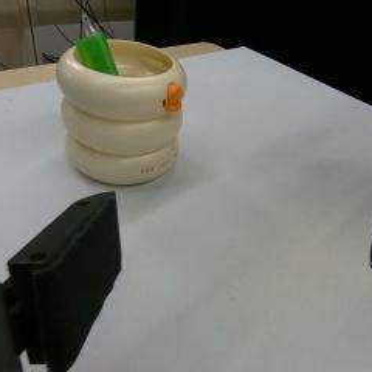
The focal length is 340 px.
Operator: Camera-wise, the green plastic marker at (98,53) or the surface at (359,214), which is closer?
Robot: the green plastic marker at (98,53)
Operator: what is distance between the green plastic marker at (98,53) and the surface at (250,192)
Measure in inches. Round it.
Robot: about 7 in
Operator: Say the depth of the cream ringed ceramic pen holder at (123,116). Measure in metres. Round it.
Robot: about 0.26 m
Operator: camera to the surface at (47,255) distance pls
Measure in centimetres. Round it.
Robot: about 7 cm
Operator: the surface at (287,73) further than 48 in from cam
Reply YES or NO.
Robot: NO
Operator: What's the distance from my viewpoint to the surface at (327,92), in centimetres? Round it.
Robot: about 55 cm
